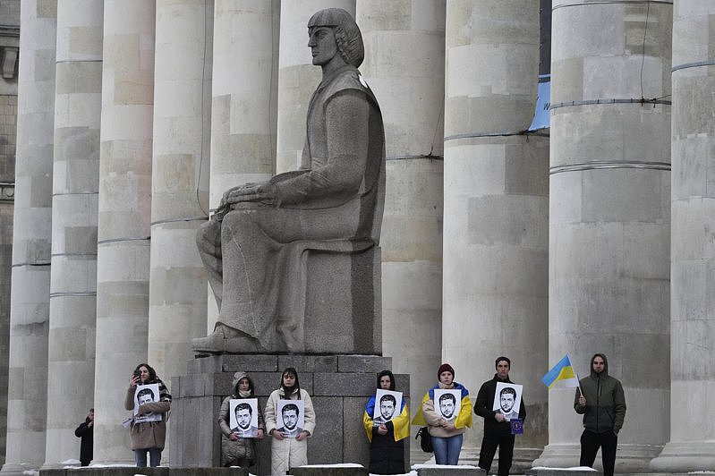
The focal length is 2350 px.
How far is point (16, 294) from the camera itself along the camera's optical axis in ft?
223

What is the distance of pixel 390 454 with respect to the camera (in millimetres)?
28750

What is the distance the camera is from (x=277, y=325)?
28.8m

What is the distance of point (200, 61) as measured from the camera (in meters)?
57.9

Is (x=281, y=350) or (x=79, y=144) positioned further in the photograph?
(x=79, y=144)

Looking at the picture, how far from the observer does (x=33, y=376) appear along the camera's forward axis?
66.9m

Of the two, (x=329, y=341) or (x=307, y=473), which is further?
(x=329, y=341)

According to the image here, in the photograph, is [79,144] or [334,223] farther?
[79,144]

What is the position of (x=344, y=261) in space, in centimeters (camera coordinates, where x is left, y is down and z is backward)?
(17, 29, -2906)

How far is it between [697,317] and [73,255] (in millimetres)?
31186

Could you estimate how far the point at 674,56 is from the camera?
35.2 m

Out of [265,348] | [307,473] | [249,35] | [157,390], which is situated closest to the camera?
[307,473]

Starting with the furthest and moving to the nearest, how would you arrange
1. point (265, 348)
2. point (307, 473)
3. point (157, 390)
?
1. point (157, 390)
2. point (265, 348)
3. point (307, 473)

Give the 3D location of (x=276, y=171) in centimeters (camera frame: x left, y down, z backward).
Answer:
(174, -144, -5088)

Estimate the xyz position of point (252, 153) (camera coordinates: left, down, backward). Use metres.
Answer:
(2.38, -1.92, -53.47)

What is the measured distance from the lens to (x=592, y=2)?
38.5 m

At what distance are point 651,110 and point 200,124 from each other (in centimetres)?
2107

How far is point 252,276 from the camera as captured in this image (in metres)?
28.8

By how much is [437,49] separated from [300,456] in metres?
20.4

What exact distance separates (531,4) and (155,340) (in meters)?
15.9

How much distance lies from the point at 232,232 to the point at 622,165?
10.9 meters

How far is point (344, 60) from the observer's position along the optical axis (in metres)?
29.9

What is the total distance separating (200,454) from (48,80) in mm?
40970
